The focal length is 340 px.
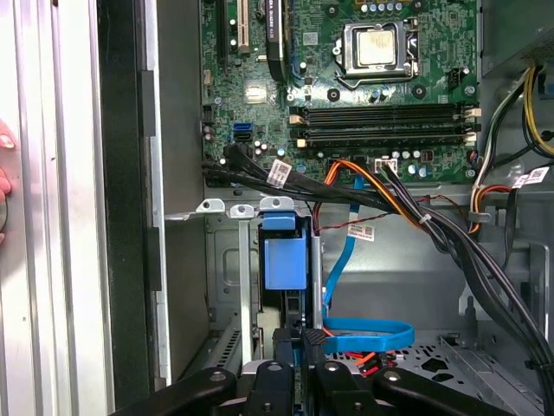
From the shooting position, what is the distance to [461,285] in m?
0.326

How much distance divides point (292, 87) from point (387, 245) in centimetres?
17.4

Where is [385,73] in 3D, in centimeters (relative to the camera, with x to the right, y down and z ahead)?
(9.7, -12.3, 30.1)

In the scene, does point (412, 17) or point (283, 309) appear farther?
point (412, 17)

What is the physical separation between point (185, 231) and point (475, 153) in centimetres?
25.5

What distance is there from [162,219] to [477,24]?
32.2 cm

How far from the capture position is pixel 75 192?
352 millimetres

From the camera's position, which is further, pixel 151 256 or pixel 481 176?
pixel 481 176

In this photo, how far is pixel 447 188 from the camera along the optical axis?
1.029 ft

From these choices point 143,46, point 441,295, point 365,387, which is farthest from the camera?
point 441,295

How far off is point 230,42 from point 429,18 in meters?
0.178

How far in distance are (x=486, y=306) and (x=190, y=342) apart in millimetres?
207

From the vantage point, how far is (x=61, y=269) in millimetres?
355

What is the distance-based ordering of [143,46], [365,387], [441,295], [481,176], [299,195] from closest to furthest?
[365,387], [143,46], [299,195], [481,176], [441,295]

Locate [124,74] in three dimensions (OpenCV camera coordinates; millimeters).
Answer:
(-72, -66, 161)

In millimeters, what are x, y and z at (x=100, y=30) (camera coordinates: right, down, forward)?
(-83, -87, 161)

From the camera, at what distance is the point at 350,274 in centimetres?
33.4

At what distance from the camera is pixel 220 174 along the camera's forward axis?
285 mm

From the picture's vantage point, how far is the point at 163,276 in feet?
0.561

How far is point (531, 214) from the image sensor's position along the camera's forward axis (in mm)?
231

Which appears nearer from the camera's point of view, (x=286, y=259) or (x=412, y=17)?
(x=286, y=259)

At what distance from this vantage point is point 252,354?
0.605 feet

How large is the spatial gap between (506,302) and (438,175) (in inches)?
4.58
